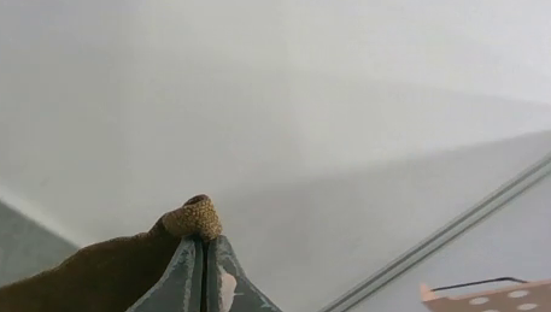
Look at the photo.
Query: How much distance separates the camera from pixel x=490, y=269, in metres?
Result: Roughly 1.066 m.
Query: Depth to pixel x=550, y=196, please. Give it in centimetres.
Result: Roughly 108.0 cm.
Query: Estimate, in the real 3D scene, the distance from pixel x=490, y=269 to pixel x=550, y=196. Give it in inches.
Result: Roughly 7.2 in.
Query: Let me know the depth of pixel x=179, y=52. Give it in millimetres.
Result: Roughly 821 mm.
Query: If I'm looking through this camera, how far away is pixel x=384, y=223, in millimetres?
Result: Roughly 1131 mm.
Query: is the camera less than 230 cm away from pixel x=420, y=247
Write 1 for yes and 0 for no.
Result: 1
